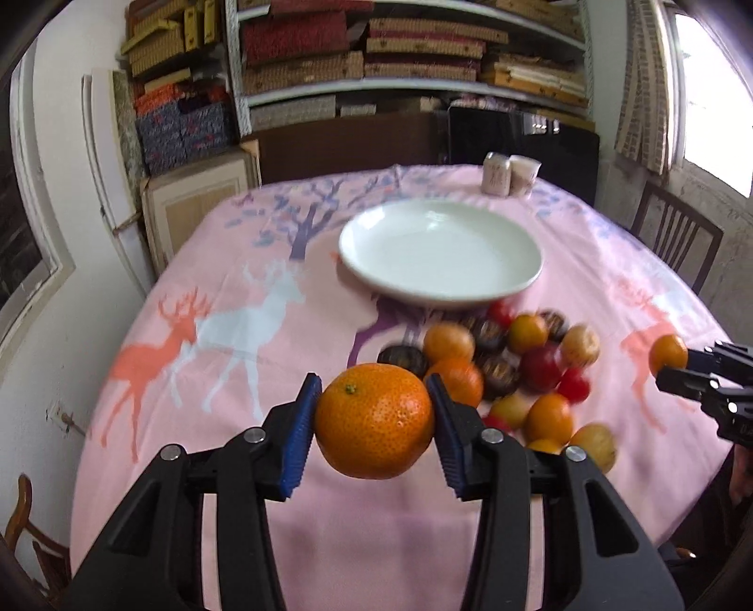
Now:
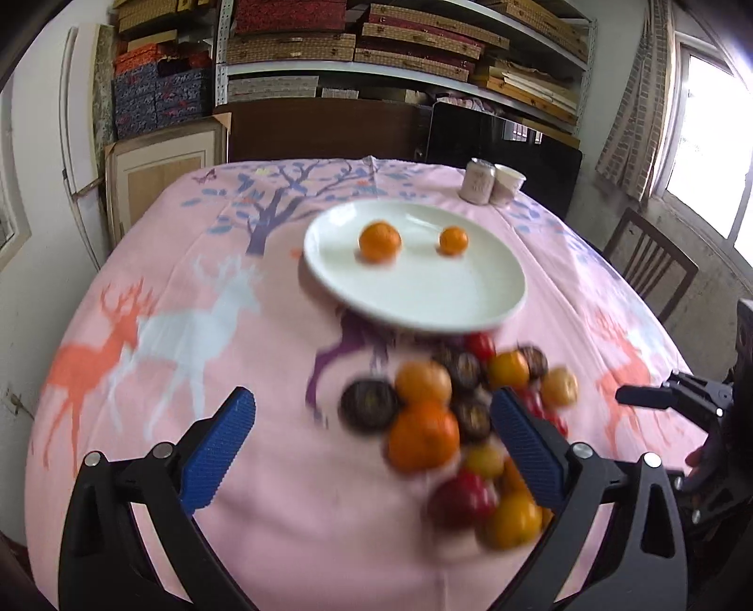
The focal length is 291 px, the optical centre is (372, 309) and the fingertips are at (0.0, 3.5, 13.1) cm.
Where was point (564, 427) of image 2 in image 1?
[586, 383]
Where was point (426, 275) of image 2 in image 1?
[450, 258]
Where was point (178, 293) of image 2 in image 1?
[230, 295]
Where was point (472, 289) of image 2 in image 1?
[492, 266]
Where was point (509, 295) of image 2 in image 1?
[527, 268]
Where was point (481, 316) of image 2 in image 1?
[501, 286]
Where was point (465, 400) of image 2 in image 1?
[489, 358]
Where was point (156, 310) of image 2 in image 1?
[211, 311]
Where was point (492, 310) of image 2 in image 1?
[512, 281]
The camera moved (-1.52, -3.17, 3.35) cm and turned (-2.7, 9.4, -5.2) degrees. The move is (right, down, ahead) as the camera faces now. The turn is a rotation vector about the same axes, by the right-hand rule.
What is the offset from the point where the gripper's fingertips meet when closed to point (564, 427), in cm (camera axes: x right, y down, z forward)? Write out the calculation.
In image 1: (586, 383)
Lens distortion: too large to triangulate
Estimated depth ~ 17.6 cm
Right of the camera ~ 15.0 cm
Down from the camera ~ 9.2 cm
From the fingertips = (right, down, depth) - fingertips = (15.0, 9.2, 17.6) - (0.0, 3.5, 13.1) = (15.0, 5.7, 4.5) cm
Would the fingertips close on that exact spot? no
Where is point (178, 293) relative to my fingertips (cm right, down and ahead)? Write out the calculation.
In image 1: (230, 295)
Lens distortion: large, but it has little effect on this depth
Without the rotation = (230, 295) rotated by (2.7, -9.4, 5.2) degrees = (167, 263)
Disparity in y = 263 - 293 = -30 px
Pixels from centre = 263 - 309 = -46 px
Depth = (focal length * move down - pixels from centre * move ahead) / disparity = (291 * (-3.17) - (-46) * 3.35) / (-30) = (-922.47 - (-154.1)) / (-30) = -768.37 / (-30) = 25.6 cm
Right of the camera ~ -20.5 cm
Down from the camera ~ -1.7 cm
From the fingertips = (right, down, depth) - fingertips = (-20.5, -1.7, 25.6) - (0.0, 3.5, 13.1) = (-20.5, -5.2, 12.5) cm
Would the fingertips close on that exact spot? no
